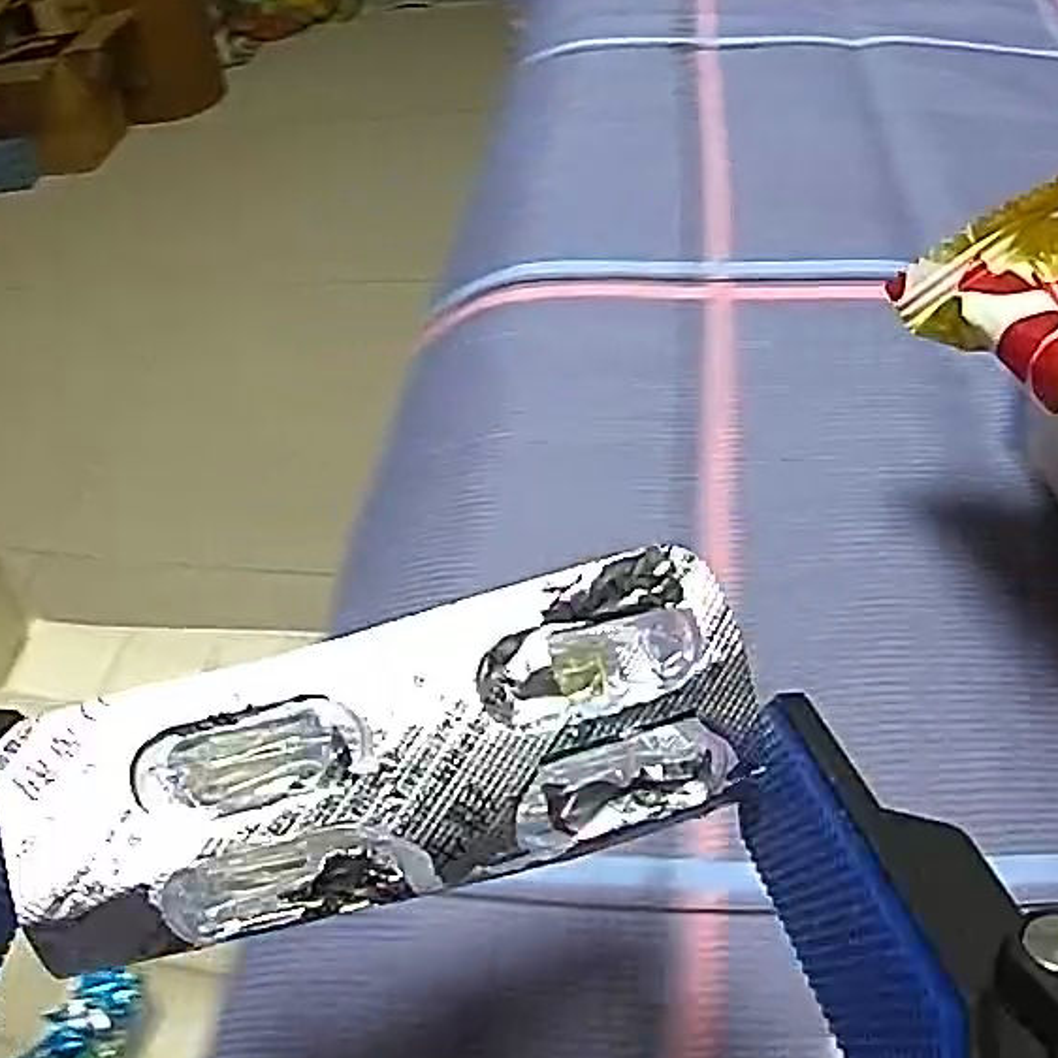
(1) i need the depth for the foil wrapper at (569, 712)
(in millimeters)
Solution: Roughly 105 millimeters from the viewpoint.
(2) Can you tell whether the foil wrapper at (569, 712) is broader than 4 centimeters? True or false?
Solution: false
